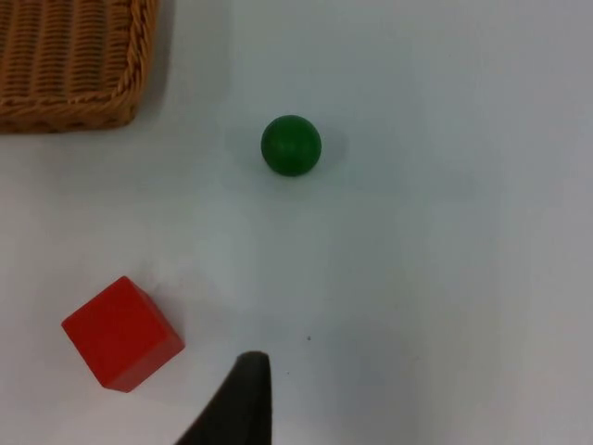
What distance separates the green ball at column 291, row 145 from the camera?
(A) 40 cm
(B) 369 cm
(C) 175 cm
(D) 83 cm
(A)
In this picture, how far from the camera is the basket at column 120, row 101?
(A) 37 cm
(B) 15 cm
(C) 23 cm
(A)
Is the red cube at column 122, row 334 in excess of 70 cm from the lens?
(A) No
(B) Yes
(A)
